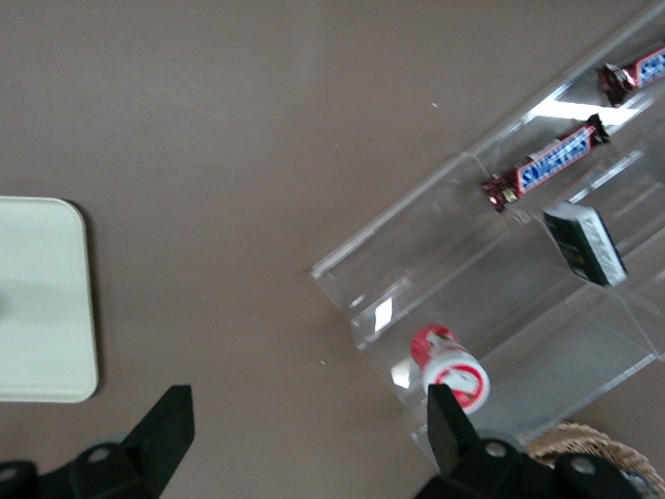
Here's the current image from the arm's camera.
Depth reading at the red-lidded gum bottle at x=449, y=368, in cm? 34.3 cm.
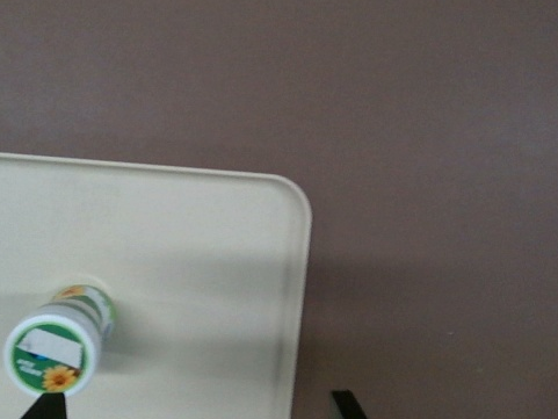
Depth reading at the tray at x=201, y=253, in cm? 35.3 cm.
